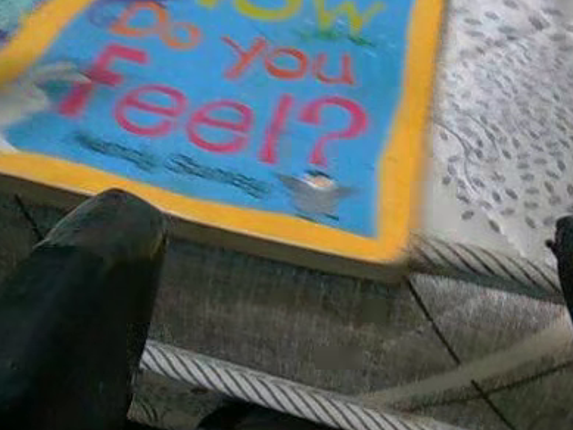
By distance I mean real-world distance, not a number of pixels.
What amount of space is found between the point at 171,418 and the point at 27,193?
0.16m

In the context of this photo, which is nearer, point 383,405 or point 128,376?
point 128,376

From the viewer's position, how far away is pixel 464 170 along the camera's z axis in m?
0.22

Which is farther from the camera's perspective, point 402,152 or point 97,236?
point 402,152

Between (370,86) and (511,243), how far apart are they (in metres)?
0.08

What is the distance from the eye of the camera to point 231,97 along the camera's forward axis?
22.7 cm

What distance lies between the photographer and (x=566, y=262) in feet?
0.31

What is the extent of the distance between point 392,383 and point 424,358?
17 mm

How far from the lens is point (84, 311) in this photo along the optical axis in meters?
0.07

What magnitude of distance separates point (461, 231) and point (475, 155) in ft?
0.12

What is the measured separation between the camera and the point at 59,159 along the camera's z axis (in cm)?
20.3

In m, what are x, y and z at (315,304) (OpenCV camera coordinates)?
(0.010, 0.030, 0.200)

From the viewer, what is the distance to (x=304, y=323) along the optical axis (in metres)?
0.20

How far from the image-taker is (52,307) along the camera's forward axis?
6.3cm

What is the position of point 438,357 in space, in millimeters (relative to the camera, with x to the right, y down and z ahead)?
(50, 47, 197)

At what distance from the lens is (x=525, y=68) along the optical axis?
0.25 metres

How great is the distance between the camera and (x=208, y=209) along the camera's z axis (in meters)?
0.19

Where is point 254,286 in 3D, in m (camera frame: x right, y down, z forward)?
(-0.011, 0.024, 0.203)

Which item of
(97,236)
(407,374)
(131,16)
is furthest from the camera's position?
(131,16)

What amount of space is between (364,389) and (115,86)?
5.65 inches

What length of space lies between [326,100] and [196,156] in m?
0.06

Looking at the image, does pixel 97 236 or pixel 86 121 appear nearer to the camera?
pixel 97 236

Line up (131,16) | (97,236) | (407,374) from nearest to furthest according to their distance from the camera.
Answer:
(97,236) → (407,374) → (131,16)
